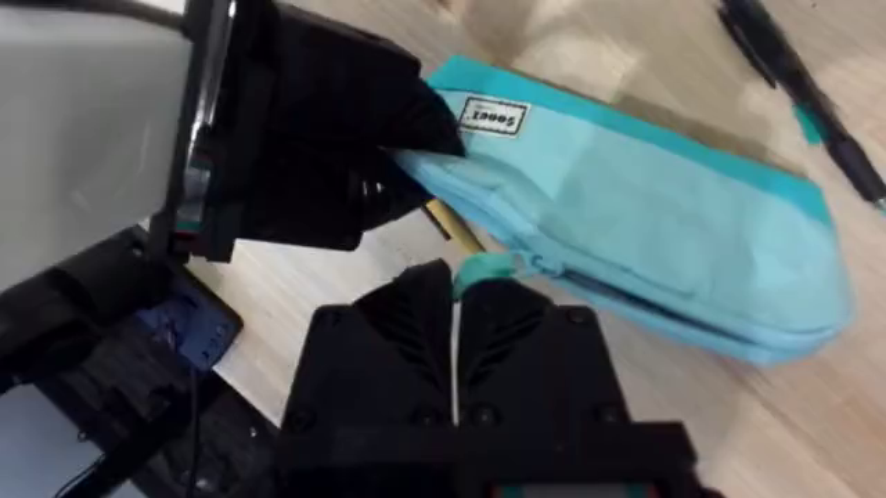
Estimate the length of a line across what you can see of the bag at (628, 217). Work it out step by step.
True span ≈ 17.8 cm
Edge pixels: (463, 157), (850, 299)
Span in the image = √((850 - 463)² + (299 - 157)²) = 412 px
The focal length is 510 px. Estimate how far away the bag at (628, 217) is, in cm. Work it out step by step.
Distance = focal length · true span / span in the image = 510 · 17.8 / 412 = 22.0 cm
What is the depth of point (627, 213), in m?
0.216
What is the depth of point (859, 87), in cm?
24.0
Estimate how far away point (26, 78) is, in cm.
9.7
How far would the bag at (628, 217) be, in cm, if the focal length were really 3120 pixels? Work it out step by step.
Distance = focal length · true span / span in the image = 3120 · 17.8 / 412 = 134.8 cm
